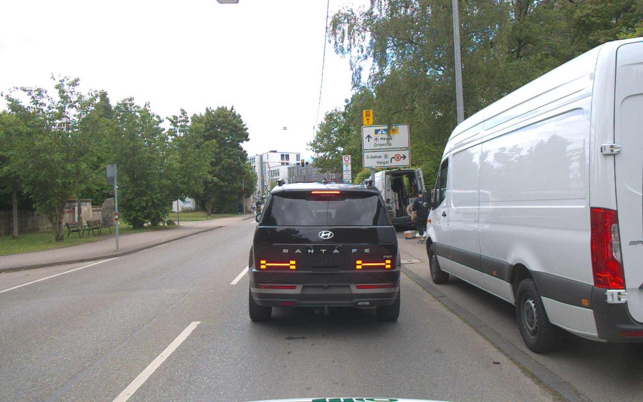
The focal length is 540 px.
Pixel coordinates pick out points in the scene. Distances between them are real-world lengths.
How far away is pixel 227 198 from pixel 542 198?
67.7 metres

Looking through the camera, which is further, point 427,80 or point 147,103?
point 147,103

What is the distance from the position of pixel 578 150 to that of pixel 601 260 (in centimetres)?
89

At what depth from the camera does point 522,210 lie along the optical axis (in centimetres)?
555

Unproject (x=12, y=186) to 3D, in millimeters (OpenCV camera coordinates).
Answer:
(-16131, -574, 27802)

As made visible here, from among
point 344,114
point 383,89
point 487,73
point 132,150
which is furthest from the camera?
point 344,114

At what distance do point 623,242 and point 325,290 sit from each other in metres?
3.16

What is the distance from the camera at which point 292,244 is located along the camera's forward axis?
5.94 meters

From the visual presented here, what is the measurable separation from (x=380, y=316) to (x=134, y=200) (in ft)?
92.6

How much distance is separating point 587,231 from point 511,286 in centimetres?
189

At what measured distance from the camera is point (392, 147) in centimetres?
2289

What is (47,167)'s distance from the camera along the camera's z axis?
21672mm

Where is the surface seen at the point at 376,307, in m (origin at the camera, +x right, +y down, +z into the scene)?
(0.57, 1.20, 6.24)

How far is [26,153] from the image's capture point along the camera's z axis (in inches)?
807

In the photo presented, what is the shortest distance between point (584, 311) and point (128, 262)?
532 inches

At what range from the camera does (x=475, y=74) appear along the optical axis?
1920 centimetres

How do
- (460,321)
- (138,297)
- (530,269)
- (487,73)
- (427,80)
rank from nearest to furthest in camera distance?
(530,269) → (460,321) → (138,297) → (487,73) → (427,80)

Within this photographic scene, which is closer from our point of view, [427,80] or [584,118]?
[584,118]

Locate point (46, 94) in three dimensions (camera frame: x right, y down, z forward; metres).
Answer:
(-10.89, -3.81, 20.98)

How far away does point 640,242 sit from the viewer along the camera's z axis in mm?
3869

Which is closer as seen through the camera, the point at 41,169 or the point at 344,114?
the point at 41,169

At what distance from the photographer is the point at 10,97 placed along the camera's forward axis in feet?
68.9

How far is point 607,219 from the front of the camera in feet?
13.3
